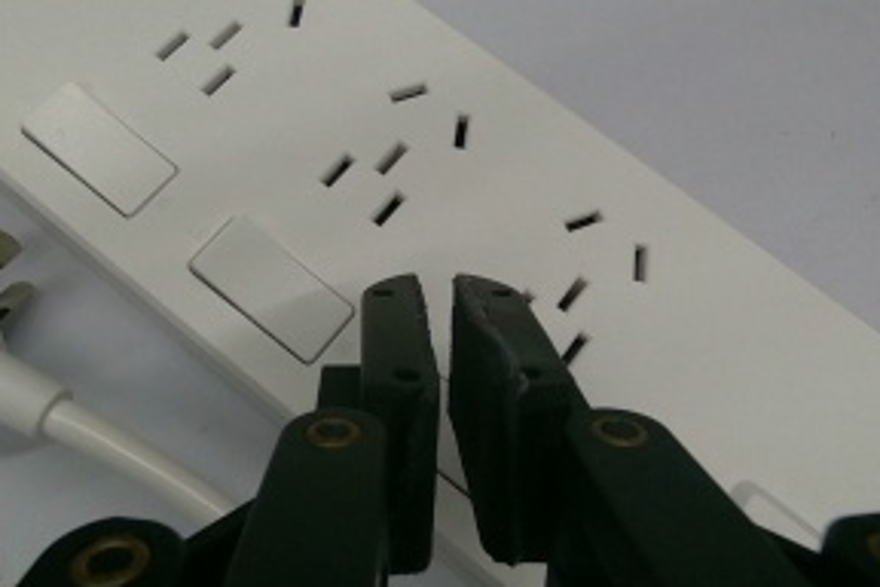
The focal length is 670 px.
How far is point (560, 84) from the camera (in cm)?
16.5
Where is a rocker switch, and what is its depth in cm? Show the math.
Pixel: (270, 288)
Edges: (213, 238), (332, 338)
Size in pixels = sqrt((332 - 213)^2 + (338 - 238)^2) = 155 px
Physical size ≈ 2.9 cm
Distance = focal length * physical size / size in pixels = 670 * 2.9 / 155 = 12.5 cm
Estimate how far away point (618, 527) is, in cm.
6.1
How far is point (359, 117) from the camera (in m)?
0.133
